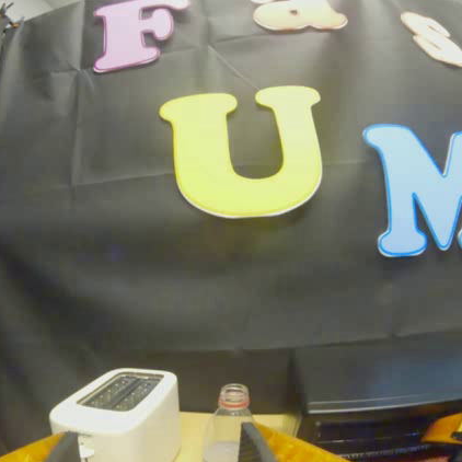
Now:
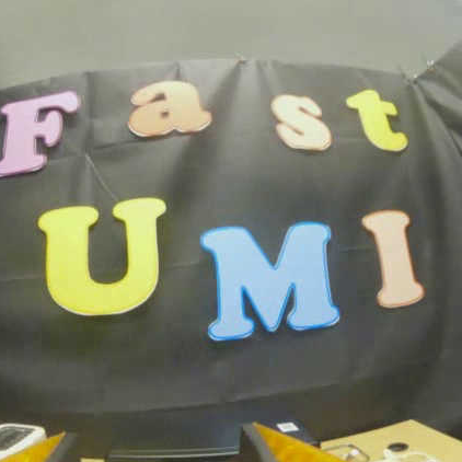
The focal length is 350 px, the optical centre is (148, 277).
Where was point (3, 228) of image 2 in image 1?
[113, 123]
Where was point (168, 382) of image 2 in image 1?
[328, 314]
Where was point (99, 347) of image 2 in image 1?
[245, 267]
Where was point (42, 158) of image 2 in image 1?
[153, 51]
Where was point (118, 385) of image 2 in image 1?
[268, 317]
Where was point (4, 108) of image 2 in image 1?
[99, 11]
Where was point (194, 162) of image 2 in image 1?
[338, 58]
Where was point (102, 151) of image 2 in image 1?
[228, 43]
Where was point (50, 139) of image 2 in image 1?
[161, 34]
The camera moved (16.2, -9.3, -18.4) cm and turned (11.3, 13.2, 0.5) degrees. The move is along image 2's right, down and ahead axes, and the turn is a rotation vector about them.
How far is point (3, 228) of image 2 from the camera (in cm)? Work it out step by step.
In image 1: (113, 123)
Lens distortion: too large to triangulate
Depth ≈ 95.7 cm
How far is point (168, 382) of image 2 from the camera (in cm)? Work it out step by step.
In image 1: (328, 314)
Lens distortion: too large to triangulate
Depth ≈ 85.8 cm
